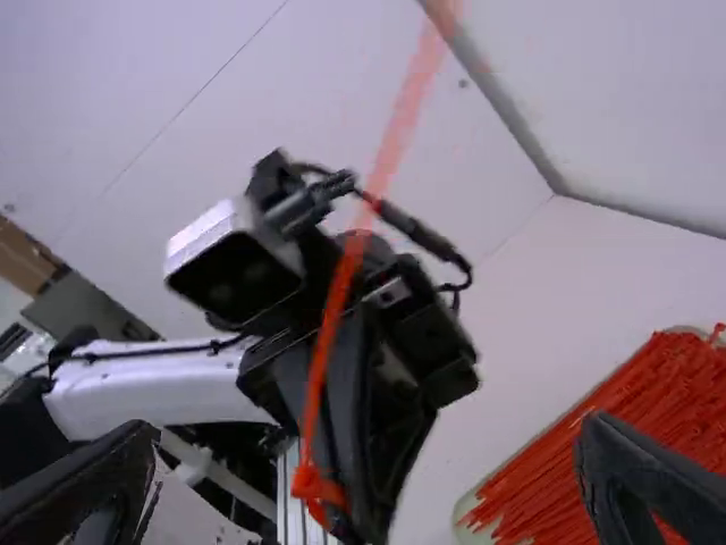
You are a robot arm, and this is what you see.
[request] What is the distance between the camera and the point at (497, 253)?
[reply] 0.925 metres
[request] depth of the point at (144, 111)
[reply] 0.746 metres
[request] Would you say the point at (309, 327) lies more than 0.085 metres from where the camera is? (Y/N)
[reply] Y
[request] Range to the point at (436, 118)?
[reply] 0.837 metres
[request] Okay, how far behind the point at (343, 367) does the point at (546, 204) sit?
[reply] 0.755 metres
